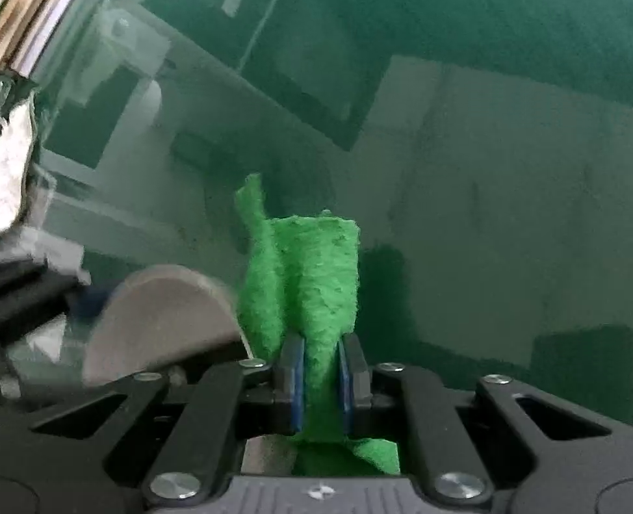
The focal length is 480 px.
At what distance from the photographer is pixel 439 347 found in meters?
0.183

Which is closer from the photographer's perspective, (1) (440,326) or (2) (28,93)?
(1) (440,326)

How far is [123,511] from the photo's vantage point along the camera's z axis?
0.164ft

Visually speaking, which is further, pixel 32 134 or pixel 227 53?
pixel 32 134

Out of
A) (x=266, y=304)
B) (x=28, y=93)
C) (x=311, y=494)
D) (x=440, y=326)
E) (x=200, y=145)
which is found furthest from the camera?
(x=28, y=93)

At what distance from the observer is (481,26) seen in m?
0.198

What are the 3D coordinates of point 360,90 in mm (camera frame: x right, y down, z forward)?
(21, -81, 226)

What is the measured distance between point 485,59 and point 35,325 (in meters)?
0.229

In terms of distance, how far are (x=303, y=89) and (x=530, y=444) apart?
0.219m

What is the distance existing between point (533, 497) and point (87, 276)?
0.210 meters

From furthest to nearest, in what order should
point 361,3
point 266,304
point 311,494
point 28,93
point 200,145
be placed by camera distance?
point 28,93, point 200,145, point 361,3, point 266,304, point 311,494

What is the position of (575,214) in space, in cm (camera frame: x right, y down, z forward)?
(9.8, -1.5, 16.4)

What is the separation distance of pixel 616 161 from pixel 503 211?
0.166 ft

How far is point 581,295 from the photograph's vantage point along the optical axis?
0.158 m

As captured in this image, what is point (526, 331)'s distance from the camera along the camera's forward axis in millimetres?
167

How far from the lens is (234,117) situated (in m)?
0.268

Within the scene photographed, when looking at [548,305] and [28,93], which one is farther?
[28,93]

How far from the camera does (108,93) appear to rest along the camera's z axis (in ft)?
1.165

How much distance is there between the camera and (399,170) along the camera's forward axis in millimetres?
207

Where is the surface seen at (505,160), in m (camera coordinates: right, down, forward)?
(0.077, -0.038, 0.183)

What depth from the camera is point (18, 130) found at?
431mm

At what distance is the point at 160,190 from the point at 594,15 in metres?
0.260
